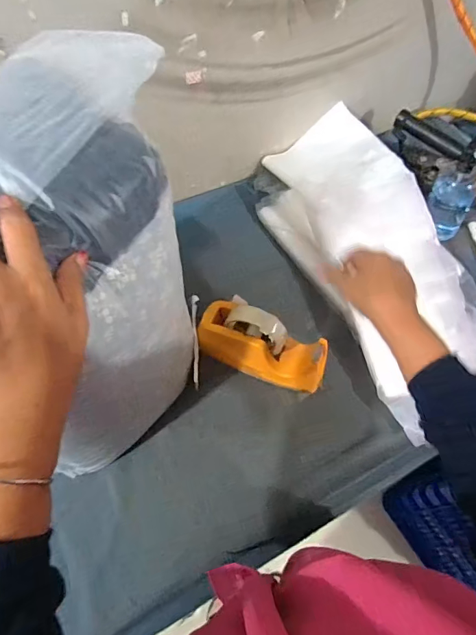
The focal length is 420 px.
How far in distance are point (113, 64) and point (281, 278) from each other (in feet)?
1.599

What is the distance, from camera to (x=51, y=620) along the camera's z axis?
231mm

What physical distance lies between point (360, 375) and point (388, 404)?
61 mm

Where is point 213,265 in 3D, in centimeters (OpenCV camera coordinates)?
(-4.6, -10.0, 79.6)

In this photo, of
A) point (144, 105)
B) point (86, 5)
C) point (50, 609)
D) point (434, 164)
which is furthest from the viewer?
point (434, 164)

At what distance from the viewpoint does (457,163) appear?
2.303 feet

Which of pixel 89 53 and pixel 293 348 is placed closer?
pixel 89 53

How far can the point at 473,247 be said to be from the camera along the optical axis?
2.597ft

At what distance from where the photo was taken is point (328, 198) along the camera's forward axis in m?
0.706

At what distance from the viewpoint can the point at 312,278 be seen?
728mm

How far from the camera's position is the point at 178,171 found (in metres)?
0.749

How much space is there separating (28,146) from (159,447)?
1.421ft

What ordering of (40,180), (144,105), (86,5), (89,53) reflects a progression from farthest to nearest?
(144,105) > (86,5) > (89,53) > (40,180)

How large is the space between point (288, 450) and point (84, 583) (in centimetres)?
30.0

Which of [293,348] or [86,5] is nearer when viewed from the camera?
[86,5]

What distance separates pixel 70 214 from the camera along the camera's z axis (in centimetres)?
29.4

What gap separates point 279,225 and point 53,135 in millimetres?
519

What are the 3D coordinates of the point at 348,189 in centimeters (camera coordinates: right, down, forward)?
(19.1, -22.2, 72.6)

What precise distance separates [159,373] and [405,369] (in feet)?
0.887

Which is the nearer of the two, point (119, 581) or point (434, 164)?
point (119, 581)

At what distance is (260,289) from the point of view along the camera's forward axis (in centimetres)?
76.9

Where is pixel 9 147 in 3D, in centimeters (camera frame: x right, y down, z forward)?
(-15.6, -11.6, 28.5)

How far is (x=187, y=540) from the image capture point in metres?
0.540
